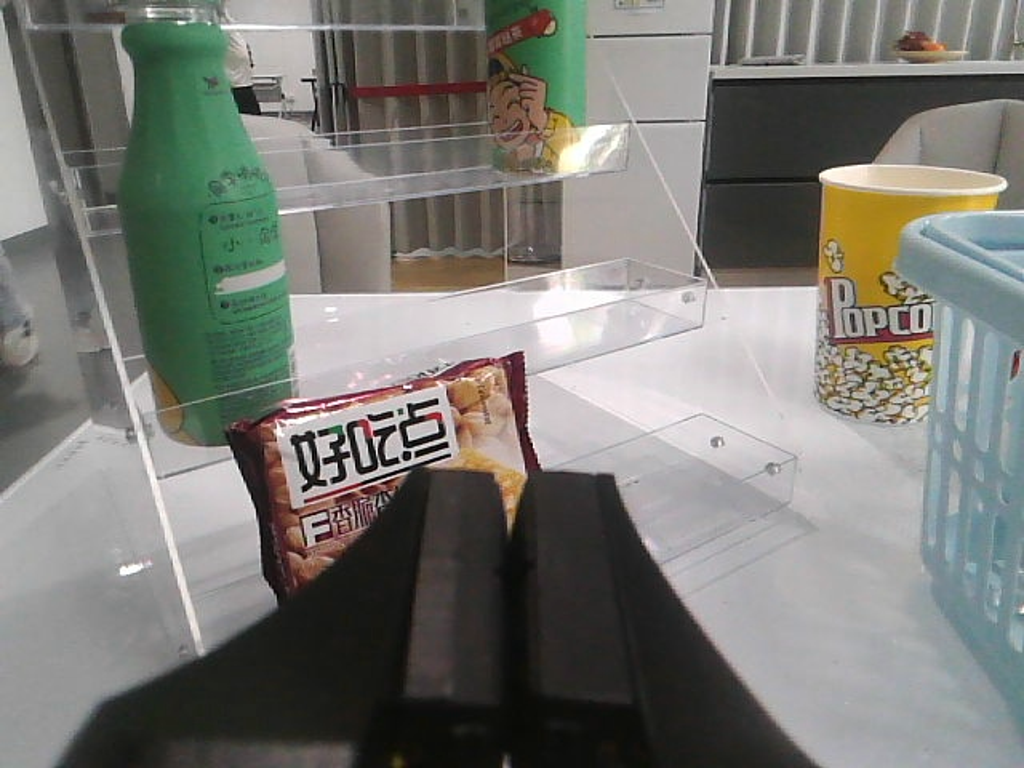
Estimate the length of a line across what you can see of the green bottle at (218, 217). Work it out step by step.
Physical size ≈ 6.3 cm
Opposite edges: (124, 234), (276, 208)
Apparent size = √((276 − 124)² + (234 − 208)²) = 154 px
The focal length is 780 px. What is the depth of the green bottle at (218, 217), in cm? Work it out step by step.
Distance from the camera = focal length × physical size ÷ apparent size = 780 × 6.3 ÷ 154 = 31.9 cm
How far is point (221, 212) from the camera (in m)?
0.328
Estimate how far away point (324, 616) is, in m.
0.075
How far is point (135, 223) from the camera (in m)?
0.330
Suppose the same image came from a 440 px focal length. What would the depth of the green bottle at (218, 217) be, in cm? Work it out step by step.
Distance from the camera = focal length × physical size ÷ apparent size = 440 × 6.3 ÷ 154 = 18.0 cm
